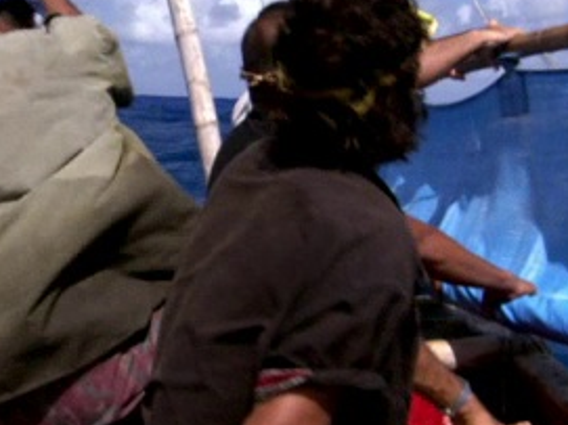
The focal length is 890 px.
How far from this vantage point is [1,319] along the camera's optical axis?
218 centimetres

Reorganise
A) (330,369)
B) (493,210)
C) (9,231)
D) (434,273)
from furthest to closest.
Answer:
(493,210), (434,273), (9,231), (330,369)

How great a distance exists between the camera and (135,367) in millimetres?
2362

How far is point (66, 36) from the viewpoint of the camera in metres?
2.54

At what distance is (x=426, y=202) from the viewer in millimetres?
5368

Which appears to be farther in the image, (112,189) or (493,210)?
(493,210)

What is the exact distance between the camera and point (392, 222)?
1706 millimetres

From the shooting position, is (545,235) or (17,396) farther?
(545,235)

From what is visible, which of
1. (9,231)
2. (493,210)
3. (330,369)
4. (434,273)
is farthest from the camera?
(493,210)

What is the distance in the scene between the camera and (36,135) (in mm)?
2301

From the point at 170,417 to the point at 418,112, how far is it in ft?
2.65

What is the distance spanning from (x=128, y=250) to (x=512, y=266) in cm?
240

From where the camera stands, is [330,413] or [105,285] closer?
[330,413]

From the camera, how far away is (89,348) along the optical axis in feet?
7.54

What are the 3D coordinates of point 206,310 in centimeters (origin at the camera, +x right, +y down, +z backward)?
(-15, 19, -175)

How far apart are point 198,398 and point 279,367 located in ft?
0.68

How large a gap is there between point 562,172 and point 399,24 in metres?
2.58

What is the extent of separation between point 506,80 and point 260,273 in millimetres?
3058

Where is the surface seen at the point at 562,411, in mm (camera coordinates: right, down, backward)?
(1044, 744, -3420)

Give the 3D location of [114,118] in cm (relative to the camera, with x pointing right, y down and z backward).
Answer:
(-48, -27, -250)

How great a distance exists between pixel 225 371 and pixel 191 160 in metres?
24.7

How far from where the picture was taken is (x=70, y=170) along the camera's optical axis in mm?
2278

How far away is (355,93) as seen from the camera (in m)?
1.70
